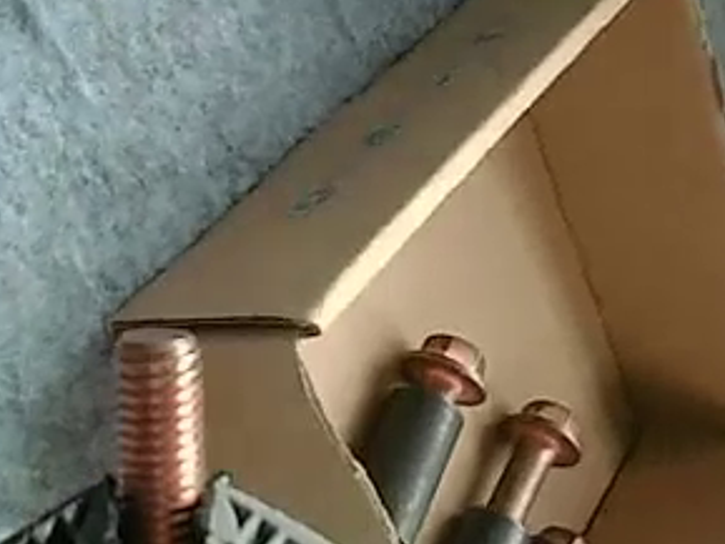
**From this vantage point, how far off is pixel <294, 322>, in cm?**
17.6 cm

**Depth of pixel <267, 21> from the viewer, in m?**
0.247 m

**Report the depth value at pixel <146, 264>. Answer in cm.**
21.7 cm

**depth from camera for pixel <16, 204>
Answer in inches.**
7.7 in

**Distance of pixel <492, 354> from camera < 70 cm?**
Yes

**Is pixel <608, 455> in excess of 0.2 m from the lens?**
Yes

